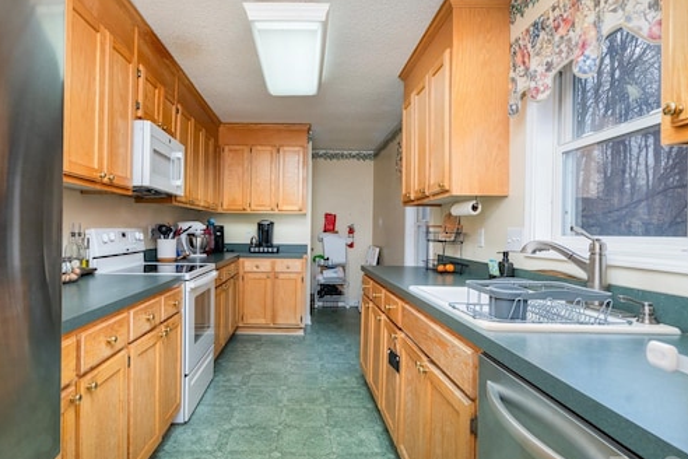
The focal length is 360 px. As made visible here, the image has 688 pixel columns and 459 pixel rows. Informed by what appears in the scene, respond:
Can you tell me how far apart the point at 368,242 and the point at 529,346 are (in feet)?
16.2

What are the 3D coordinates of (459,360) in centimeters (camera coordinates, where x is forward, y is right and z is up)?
(117, 35, -41)

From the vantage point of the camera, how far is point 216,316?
2.97 m

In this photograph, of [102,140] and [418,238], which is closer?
[102,140]

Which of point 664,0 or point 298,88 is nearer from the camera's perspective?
point 664,0

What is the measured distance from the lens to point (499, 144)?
6.83 feet

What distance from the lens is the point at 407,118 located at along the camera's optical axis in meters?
2.87

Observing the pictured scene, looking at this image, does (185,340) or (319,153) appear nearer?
(185,340)

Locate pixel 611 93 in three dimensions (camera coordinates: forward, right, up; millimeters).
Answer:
(1582, 1044, 536)

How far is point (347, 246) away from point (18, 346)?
518cm

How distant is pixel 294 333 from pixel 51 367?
3460 millimetres

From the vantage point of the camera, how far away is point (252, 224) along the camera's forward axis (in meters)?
4.59

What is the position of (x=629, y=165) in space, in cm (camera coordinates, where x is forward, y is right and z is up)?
(149, 105, 23)

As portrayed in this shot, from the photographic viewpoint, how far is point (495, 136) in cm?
208

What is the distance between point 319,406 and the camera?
2.34 m

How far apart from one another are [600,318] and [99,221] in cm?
253

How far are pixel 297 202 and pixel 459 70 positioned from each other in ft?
8.54

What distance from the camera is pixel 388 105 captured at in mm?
3609

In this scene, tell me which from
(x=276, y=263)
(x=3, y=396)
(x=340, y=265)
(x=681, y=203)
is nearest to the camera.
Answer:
(x=3, y=396)

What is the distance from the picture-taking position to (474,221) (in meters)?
2.42

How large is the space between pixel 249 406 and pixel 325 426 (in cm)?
53

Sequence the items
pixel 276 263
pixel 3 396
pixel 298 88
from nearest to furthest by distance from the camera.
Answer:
pixel 3 396 → pixel 298 88 → pixel 276 263

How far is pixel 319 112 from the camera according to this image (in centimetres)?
381
